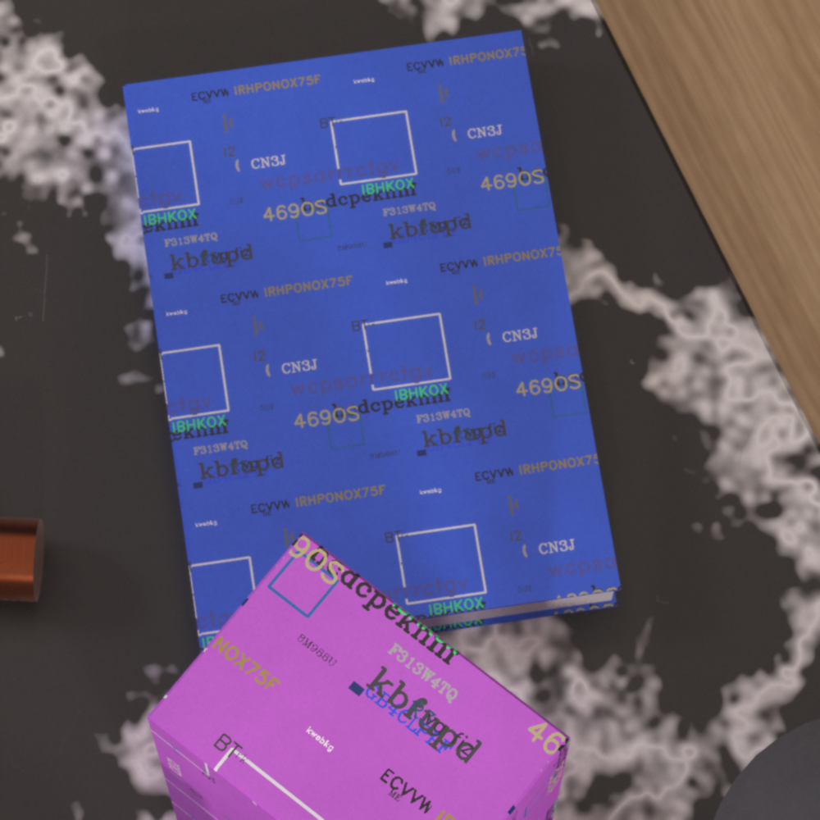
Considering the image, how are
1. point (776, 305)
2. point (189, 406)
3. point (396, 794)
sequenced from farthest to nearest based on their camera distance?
point (776, 305) > point (189, 406) > point (396, 794)

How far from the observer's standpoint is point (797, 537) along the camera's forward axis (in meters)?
1.116

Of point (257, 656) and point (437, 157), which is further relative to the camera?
point (437, 157)

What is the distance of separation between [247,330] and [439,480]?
0.080 meters

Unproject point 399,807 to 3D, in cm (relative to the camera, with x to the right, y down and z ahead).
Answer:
(-0.3, 10.5, 90.6)

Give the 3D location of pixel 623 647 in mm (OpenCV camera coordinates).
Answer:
(69, 76, 1104)

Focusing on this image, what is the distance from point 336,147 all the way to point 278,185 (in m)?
0.024

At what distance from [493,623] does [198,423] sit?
115 millimetres

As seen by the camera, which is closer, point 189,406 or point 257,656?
point 257,656

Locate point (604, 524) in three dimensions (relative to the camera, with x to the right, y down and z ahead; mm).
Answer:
(62, 36, 1096)

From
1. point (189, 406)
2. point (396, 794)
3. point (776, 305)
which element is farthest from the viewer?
point (776, 305)

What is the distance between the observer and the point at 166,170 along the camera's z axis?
1134 millimetres

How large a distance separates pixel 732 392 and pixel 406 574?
129mm

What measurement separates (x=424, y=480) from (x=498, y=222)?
0.303 feet

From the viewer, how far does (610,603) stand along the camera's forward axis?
43.60 inches

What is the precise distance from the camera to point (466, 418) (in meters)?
1.107

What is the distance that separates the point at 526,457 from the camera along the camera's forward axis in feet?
3.617

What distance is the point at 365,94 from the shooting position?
1143 mm

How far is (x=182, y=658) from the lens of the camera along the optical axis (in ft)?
3.616

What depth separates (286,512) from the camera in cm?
109.6

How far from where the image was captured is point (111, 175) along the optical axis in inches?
45.48

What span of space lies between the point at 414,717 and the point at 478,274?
0.802ft
